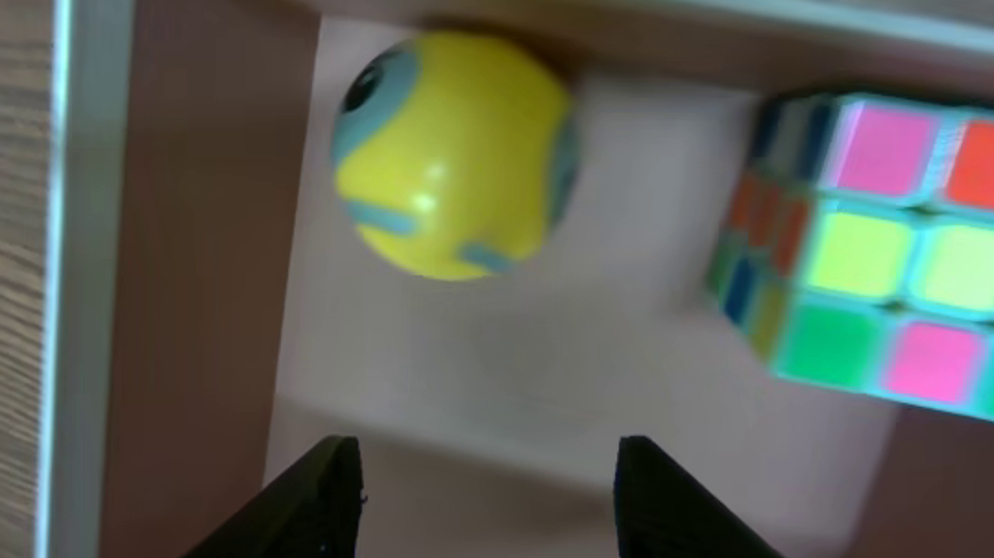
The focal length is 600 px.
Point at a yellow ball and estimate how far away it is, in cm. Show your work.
Location: (455, 139)
Opposite edges: (455, 32), (455, 279)
Apparent size = 279 − 32 = 247 px
Actual size ≈ 5.2 cm
Depth = focal length × actual size / apparent size = 600 × 5.2 / 247 = 12.6 cm
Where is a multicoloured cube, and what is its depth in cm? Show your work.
Location: (891, 274)
Opposite edges: (883, 395), (931, 104)
Apparent size = √((931 − 883)² + (395 − 104)²) = 295 px
Actual size ≈ 5.6 cm
Depth = focal length × actual size / apparent size = 600 × 5.6 / 295 = 11.4 cm
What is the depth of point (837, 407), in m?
0.176
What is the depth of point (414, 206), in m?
0.118
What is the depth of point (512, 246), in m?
0.129
